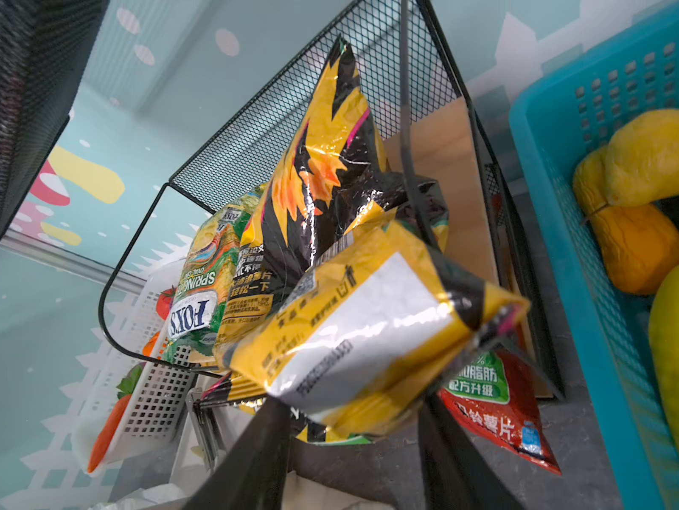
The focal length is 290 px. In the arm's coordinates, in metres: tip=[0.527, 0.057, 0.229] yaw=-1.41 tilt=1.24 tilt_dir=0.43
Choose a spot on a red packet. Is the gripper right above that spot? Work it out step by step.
Red packet: pixel (496, 406)
Spot straight below the gripper: (351, 407)
Offset right in the picture: about 0.010 m
Offset up in the picture: about 0.021 m
Picture right, in the arm's axes = (cos(yaw), sin(yaw)) = (cos(-1.41), sin(-1.41)) = (0.160, -0.987)
Picture up, in the arm's axes = (-sin(yaw), cos(yaw)) = (0.987, 0.160)
Move = offset right * picture right + offset up * picture up = 0.010 * (0.160, -0.987) + 0.021 * (0.987, 0.160) = (0.022, -0.007) m
New position = tip + move = (0.527, 0.057) + (0.022, -0.007) = (0.549, 0.050) m
Length of the move = sqrt(0.022^2 + (-0.007)^2) = 0.023 m
Lined up (within 0.02 m)? 0.023 >= 0.02, so no
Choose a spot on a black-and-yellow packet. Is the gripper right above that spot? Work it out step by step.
Black-and-yellow packet: pixel (364, 326)
Spot straight below the gripper: (351, 407)
Offset right in the picture: about 0.021 m
Offset up in the picture: about 0.013 m
Picture right, in the arm's axes = (cos(yaw), sin(yaw)) = (cos(-1.41), sin(-1.41)) = (0.160, -0.987)
Picture up, in the arm's axes = (-sin(yaw), cos(yaw)) = (0.987, 0.160)
Move = offset right * picture right + offset up * picture up = 0.021 * (0.160, -0.987) + 0.013 * (0.987, 0.160) = (0.016, -0.019) m
New position = tip + move = (0.527, 0.057) + (0.016, -0.019) = (0.543, 0.038) m
Length of the move = sqrt(0.016^2 + (-0.019)^2) = 0.025 m
Lined up (within 0.02 m)? 0.025 >= 0.02, so no
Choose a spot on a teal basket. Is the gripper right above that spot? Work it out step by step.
Teal basket: pixel (642, 75)
Spot straight below the gripper: (351, 407)
Offset right in the picture: about 0.185 m
Offset up in the picture: about 0.212 m
Picture right, in the arm's axes = (cos(yaw), sin(yaw)) = (cos(-1.41), sin(-1.41)) = (0.160, -0.987)
Picture up, in the arm's axes = (-sin(yaw), cos(yaw)) = (0.987, 0.160)
Move = offset right * picture right + offset up * picture up = 0.185 * (0.160, -0.987) + 0.212 * (0.987, 0.160) = (0.239, -0.149) m
New position = tip + move = (0.527, 0.057) + (0.239, -0.149) = (0.766, -0.092) m
Length of the move = sqrt(0.239^2 + (-0.149)^2) = 0.282 m
Lined up (within 0.02 m)? 0.282 >= 0.02, so no
